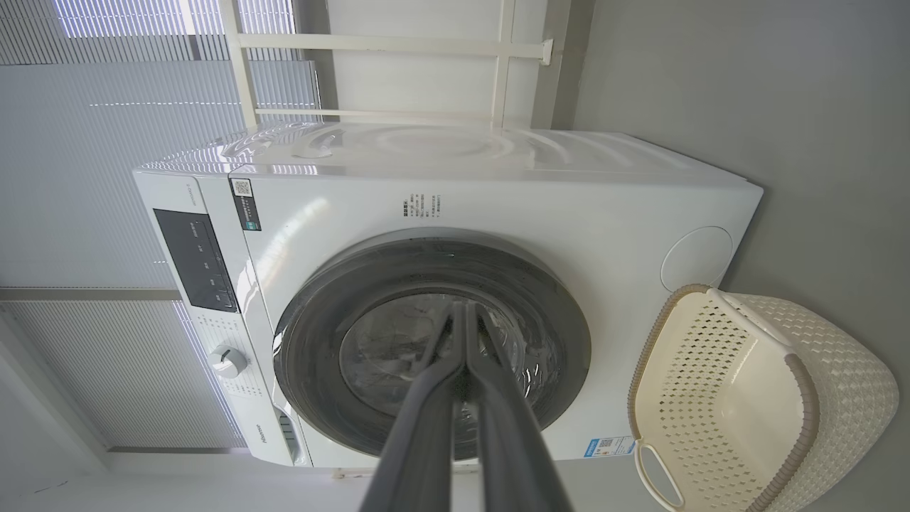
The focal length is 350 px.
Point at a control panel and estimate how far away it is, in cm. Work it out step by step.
Location: (195, 259)
Endpoints: (180, 212), (216, 309)
Apparent size = √((216 − 180)² + (309 − 212)²) = 103 px
Actual size ≈ 14.7 cm
Depth = focal length × actual size ÷ apparent size = 350 × 14.7 ÷ 103 = 50.0 cm
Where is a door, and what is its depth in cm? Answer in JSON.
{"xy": [319, 335], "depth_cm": 48.4}
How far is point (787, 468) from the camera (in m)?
0.31
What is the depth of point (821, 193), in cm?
39.6
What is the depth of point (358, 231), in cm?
45.0
